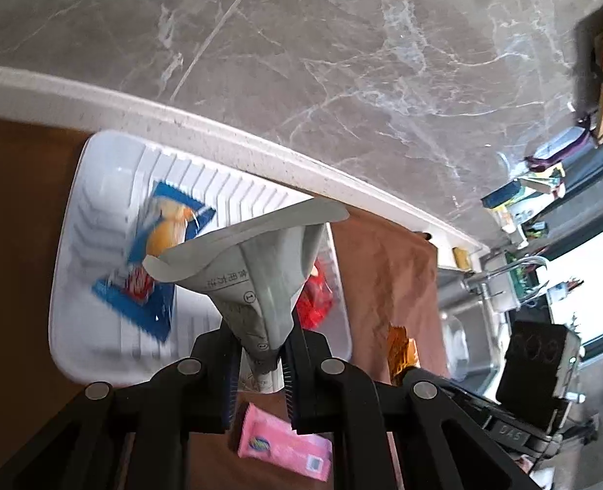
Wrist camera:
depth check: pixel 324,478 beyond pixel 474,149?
nope

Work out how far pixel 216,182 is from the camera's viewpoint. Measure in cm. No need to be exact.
33 centimeters

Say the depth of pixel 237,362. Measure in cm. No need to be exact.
9 centimeters

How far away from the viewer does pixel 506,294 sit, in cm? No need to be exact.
116 centimeters

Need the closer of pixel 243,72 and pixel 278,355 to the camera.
pixel 278,355

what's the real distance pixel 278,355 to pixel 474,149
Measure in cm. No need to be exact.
50 centimeters

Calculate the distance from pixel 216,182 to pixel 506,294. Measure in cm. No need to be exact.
138 centimeters

